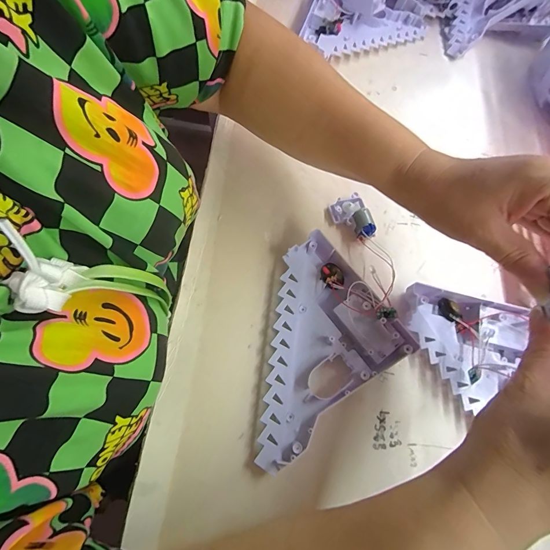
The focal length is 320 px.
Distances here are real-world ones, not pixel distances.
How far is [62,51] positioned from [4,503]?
235 mm

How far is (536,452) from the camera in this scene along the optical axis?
0.509 ft

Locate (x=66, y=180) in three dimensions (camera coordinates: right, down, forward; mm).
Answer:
(-116, -53, 180)

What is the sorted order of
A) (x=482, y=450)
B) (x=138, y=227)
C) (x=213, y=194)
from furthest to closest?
(x=213, y=194), (x=138, y=227), (x=482, y=450)

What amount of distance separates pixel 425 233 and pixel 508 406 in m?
0.21

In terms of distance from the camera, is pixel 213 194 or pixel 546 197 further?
pixel 213 194

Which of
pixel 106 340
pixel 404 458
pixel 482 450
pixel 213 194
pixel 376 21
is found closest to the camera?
pixel 482 450

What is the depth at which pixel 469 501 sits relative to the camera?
160 mm

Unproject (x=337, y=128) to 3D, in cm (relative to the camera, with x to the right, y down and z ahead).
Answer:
(4.7, -11.1, 24.3)

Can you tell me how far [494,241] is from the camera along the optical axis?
0.655 ft

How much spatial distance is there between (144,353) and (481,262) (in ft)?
1.10

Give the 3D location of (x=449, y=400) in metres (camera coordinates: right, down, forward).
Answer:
(0.155, 0.111, 0.286)

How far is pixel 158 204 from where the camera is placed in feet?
0.74

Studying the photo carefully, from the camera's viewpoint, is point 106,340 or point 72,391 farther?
point 106,340

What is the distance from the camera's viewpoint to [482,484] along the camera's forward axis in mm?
161

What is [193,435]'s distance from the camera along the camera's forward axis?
0.848 ft

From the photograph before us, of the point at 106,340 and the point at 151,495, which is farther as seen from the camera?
the point at 151,495

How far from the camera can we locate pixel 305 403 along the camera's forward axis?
26.3cm

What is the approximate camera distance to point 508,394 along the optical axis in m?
0.18

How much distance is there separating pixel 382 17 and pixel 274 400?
500mm

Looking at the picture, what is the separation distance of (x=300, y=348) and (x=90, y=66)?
0.798ft

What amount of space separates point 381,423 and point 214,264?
204 millimetres

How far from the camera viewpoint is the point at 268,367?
0.28m
